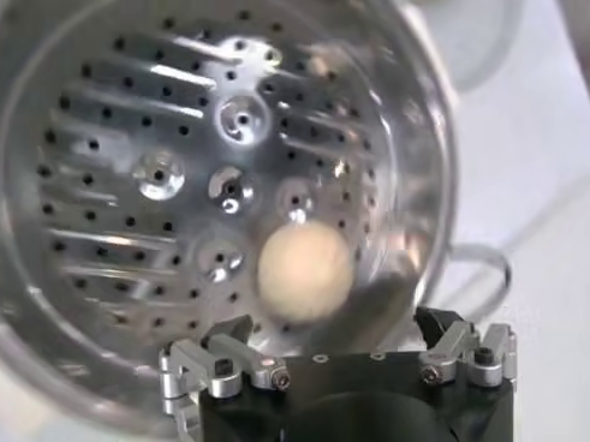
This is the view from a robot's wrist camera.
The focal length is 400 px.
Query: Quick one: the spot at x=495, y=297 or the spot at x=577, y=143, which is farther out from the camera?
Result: the spot at x=577, y=143
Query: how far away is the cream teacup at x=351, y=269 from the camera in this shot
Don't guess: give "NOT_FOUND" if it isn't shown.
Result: NOT_FOUND
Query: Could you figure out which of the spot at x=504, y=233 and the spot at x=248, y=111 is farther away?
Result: the spot at x=504, y=233
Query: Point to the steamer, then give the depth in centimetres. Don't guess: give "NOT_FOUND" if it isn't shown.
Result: x=107, y=215, 27.4 centimeters
